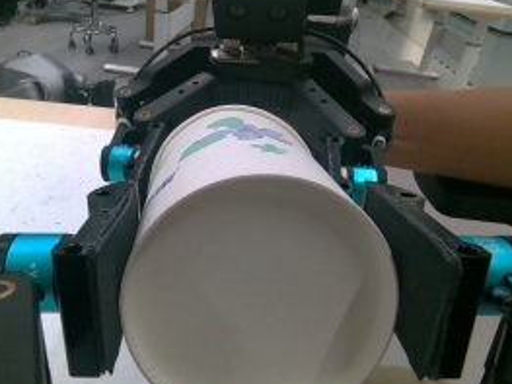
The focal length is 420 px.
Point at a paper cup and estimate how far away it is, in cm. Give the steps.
Position in the image: (259, 287)
Edge pixels: (136, 238), (395, 308)
Size in pixels = √((395 - 136)² + (308 - 238)²) = 268 px
Physical size ≈ 5.2 cm
Distance = focal length × physical size / size in pixels = 420 × 5.2 / 268 = 8.1 cm
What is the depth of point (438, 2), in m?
2.618
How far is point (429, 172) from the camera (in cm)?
32.3
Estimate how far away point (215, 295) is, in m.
0.083
